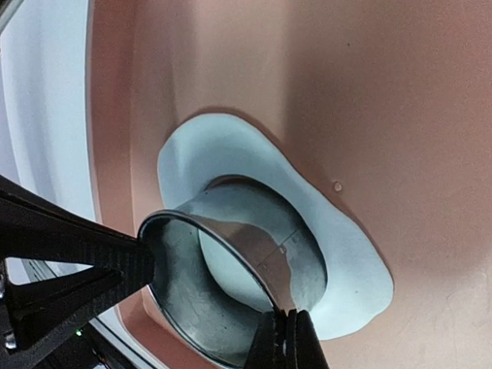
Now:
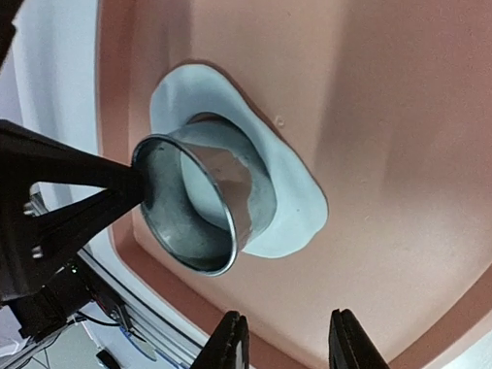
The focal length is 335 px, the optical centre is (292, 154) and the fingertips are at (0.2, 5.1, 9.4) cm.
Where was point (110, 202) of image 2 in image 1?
[108, 283]
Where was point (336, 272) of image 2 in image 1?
[398, 356]
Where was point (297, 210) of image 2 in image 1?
[355, 292]
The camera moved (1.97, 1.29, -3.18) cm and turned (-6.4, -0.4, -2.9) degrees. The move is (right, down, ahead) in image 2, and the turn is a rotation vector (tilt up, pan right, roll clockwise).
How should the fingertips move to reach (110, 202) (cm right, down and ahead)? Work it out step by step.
In image 1: (108, 283)
Lens distortion: too large to triangulate
Depth ≈ 14.5 cm
Right of the camera ≈ -8.8 cm
Down from the camera ≈ 2.3 cm
Offset = (right, down, depth) - fingertips = (-8.8, 2.3, 14.5) - (0.2, 5.1, 9.4) = (-9.0, -2.8, 5.1) cm
Between the fingers? no
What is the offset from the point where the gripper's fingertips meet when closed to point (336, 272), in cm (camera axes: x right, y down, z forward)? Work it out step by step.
In image 1: (398, 356)
Lens distortion: too large to triangulate
Depth ≈ 15.2 cm
Right of the camera ≈ 2.1 cm
Down from the camera ≈ 5.6 cm
Offset = (right, down, depth) - fingertips = (2.1, 5.6, 15.2) - (0.2, 5.1, 9.4) = (1.9, 0.5, 5.8) cm
Between the fingers? no
